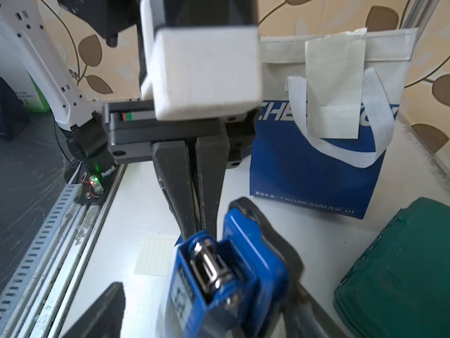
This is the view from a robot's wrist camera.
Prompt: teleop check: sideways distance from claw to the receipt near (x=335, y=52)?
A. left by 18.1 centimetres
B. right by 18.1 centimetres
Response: B. right by 18.1 centimetres

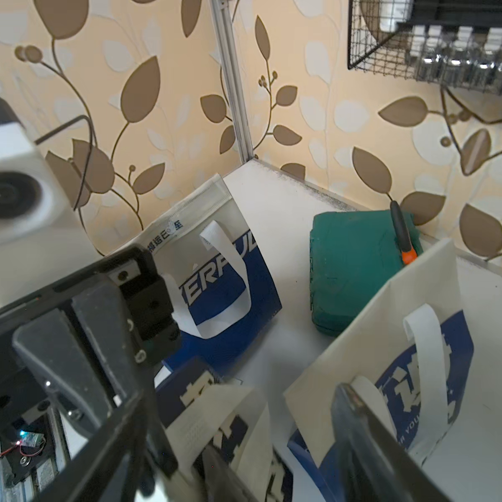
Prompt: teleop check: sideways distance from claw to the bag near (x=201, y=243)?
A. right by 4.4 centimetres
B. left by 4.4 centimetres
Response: B. left by 4.4 centimetres

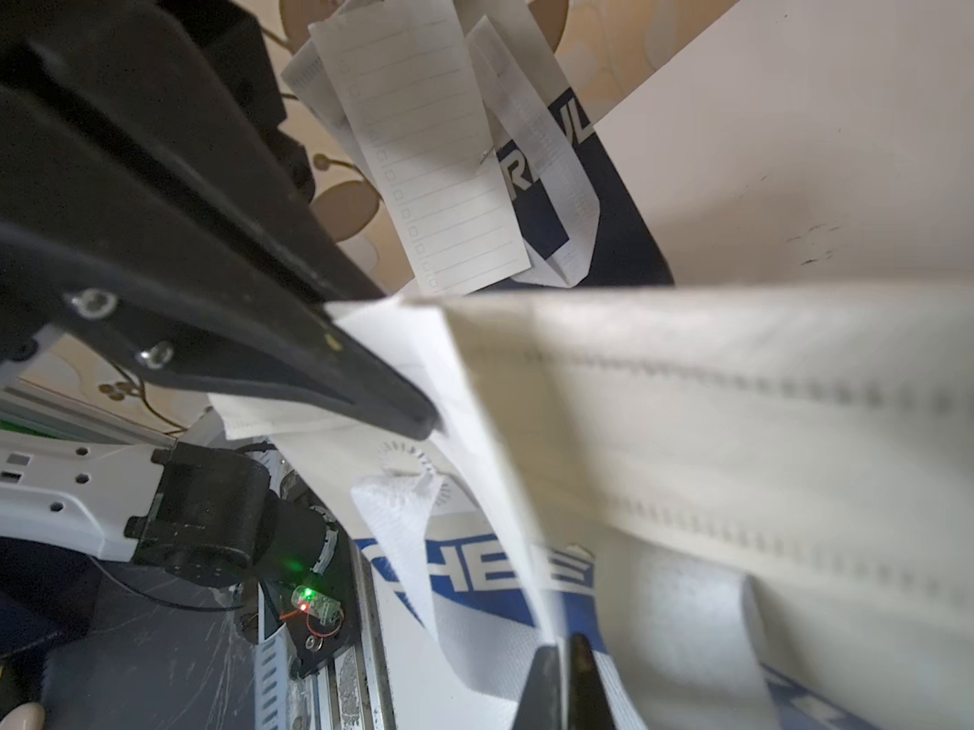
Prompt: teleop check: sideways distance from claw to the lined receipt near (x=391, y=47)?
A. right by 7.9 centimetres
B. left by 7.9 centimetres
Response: B. left by 7.9 centimetres

